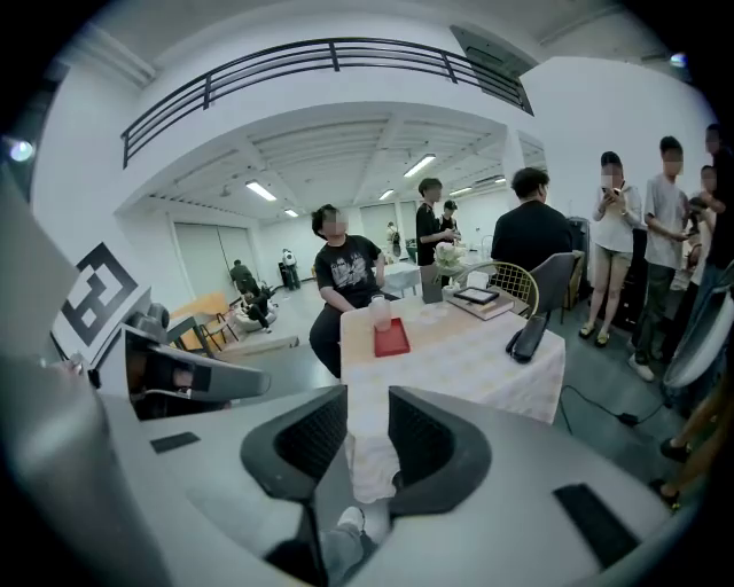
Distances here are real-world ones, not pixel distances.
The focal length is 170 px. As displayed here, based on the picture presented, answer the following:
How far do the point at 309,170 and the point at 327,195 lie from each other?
1571 millimetres

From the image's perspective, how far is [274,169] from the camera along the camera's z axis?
90.26 inches

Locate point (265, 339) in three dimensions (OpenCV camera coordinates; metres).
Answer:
(-1.687, 0.699, 2.567)

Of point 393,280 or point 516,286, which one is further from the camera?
point 393,280

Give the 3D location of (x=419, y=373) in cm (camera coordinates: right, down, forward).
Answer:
(12.0, 17.9, 38.1)

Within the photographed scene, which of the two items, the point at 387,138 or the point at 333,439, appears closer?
the point at 333,439

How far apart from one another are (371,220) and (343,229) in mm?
4169

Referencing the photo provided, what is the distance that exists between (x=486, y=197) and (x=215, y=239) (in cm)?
740.2

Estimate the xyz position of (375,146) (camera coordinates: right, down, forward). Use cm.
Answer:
(12.3, -248.6, 230.7)

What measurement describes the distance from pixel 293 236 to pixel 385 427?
17.794ft

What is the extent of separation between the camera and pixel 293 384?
1.308m

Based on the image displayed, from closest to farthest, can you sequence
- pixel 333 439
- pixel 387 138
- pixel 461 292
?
pixel 333 439, pixel 461 292, pixel 387 138

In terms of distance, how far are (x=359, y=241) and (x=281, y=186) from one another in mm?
3055

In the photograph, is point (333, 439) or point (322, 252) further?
point (322, 252)

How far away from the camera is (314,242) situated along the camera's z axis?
15.742 feet

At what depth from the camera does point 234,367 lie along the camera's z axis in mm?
115

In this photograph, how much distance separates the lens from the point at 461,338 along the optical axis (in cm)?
46.4

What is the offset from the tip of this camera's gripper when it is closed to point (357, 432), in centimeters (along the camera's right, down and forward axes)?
(-1.2, 18.9, 15.6)

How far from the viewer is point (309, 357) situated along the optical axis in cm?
166.8

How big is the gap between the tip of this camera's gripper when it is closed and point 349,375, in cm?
34.4

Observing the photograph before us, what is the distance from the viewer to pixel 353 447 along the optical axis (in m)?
0.263

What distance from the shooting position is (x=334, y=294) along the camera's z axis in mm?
1109

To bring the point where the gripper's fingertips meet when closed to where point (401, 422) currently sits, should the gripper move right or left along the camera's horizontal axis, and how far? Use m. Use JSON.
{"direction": "right", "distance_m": 0.027}

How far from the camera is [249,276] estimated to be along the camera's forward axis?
11.188 feet

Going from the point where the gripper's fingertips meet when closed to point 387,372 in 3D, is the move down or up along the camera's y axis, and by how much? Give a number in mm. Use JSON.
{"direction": "down", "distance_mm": 131}

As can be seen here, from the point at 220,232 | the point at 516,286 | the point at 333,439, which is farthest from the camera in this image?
the point at 220,232

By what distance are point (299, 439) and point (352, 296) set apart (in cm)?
110.6
